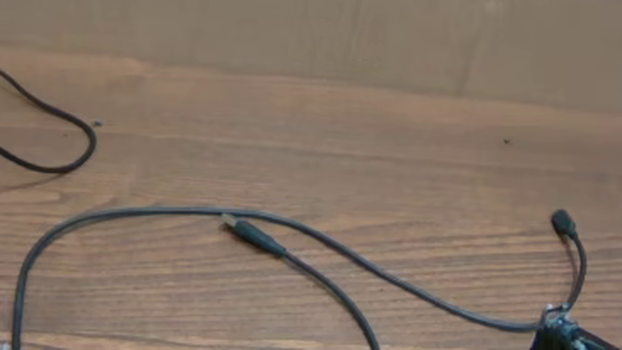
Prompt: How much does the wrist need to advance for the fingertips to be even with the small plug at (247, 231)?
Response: around 23.8 centimetres

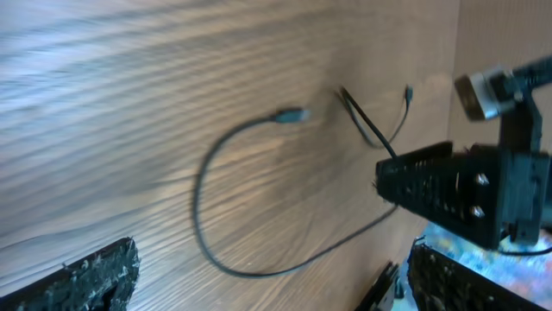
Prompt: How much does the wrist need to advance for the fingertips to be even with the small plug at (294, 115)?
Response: around 20.6 centimetres

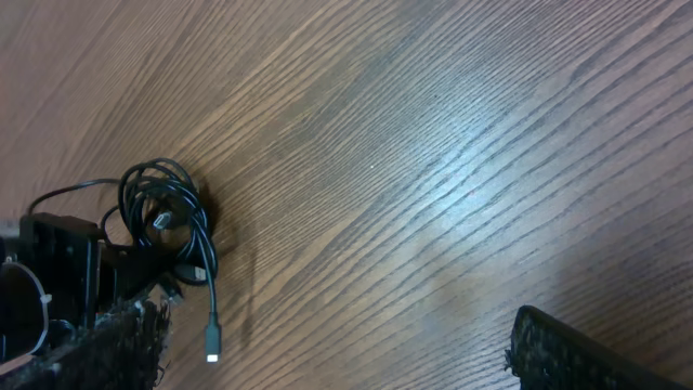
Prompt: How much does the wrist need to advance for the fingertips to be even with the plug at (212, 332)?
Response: around 14.7 centimetres

